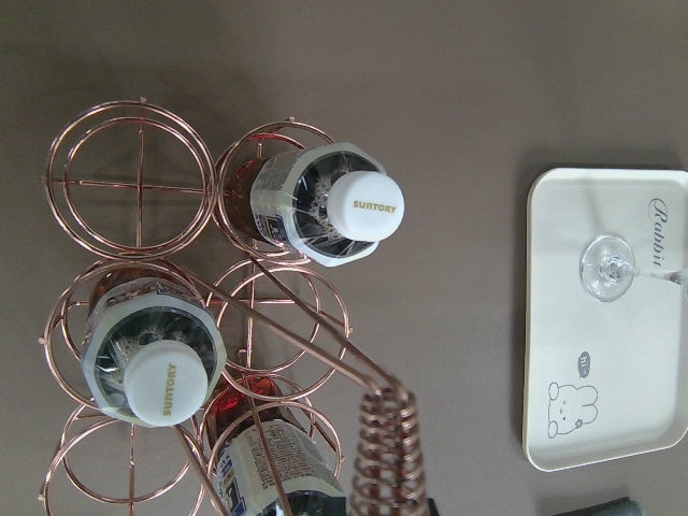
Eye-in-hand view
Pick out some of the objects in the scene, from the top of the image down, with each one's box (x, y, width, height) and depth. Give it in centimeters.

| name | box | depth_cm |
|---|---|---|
| copper wire bottle rack | [39, 99, 391, 417] | 43.8 |
| plastic bottle with white cap | [228, 143, 176, 124] | 21.7 |
| white rectangular tray | [524, 168, 164, 303] | 54.2 |
| clear wine glass | [579, 235, 109, 67] | 52.5 |
| plastic bottle with white cap | [82, 271, 144, 156] | 19.6 |

